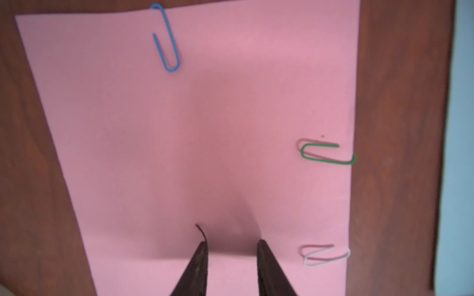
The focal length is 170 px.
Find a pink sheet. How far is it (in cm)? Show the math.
Position in the image: (179, 128)
Opposite edges: (55, 148), (353, 148)
Span in pixels = 353 - 55 = 298 px
Real span ~ 16.2 cm
Distance = focal length * real span / span in pixels = 170 * 16.2 / 298 = 9.2 cm
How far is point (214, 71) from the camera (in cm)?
8.3
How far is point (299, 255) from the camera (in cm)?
9.9
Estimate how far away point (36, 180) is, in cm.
9.5
